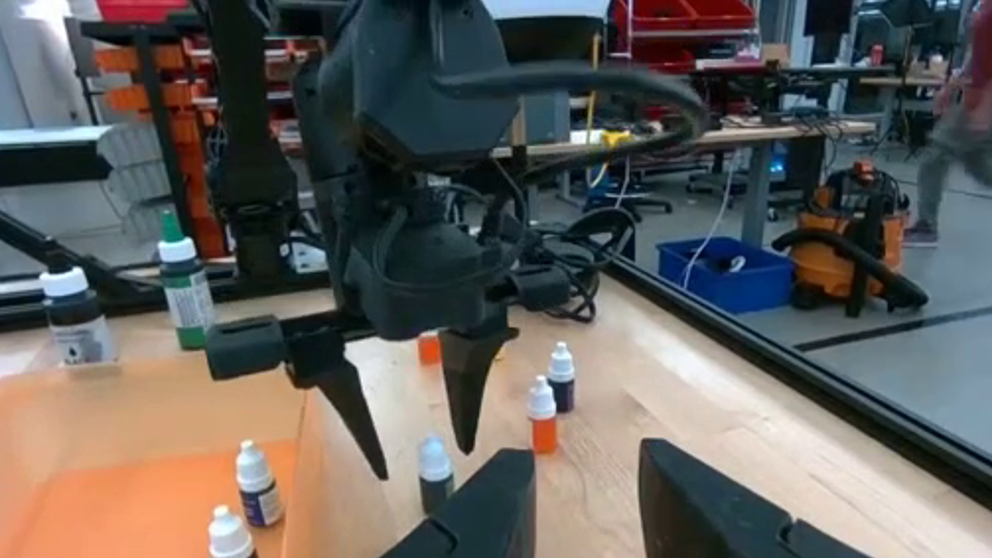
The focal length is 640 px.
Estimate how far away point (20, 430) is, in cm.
37.2
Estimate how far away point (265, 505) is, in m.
0.342
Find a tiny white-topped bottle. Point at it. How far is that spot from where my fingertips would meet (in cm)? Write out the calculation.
Where the fingertips would meet: pixel (588, 463), depth: about 10.9 cm
Tiny white-topped bottle: pixel (257, 482), depth: about 33.6 cm
Ahead = object depth - fingertip depth = 33.6 - 10.9 = 22.7 cm
Right of the fingertips: about -15.3 cm
Down from the fingertips: about 4.9 cm
Total distance = sqrt(ahead^2 + right^2 + down^2) = sqrt(22.7^2 + (-15.3)^2 + 4.9^2) = 27.8 cm
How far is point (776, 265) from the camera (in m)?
2.653
